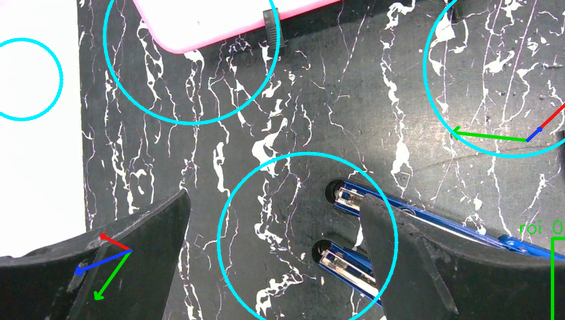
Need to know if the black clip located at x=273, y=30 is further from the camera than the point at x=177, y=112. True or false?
false

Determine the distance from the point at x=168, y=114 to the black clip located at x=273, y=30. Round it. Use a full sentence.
The point at x=168, y=114 and the black clip located at x=273, y=30 sit about 16 centimetres from each other.

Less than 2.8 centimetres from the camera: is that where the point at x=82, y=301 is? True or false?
false

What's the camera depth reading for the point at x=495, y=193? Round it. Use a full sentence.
From where the picture was taken, the point at x=495, y=193 is about 22 centimetres away.

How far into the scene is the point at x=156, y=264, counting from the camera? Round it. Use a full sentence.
The picture puts the point at x=156, y=264 at a depth of 11 centimetres.

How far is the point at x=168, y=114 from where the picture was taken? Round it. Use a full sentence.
The range from the camera to the point at x=168, y=114 is 33 centimetres.

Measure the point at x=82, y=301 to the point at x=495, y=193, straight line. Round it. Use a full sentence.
The point at x=82, y=301 and the point at x=495, y=193 are 27 centimetres apart.

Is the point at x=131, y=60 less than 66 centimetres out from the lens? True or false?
true

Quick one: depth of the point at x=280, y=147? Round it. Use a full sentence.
The picture puts the point at x=280, y=147 at a depth of 28 centimetres.

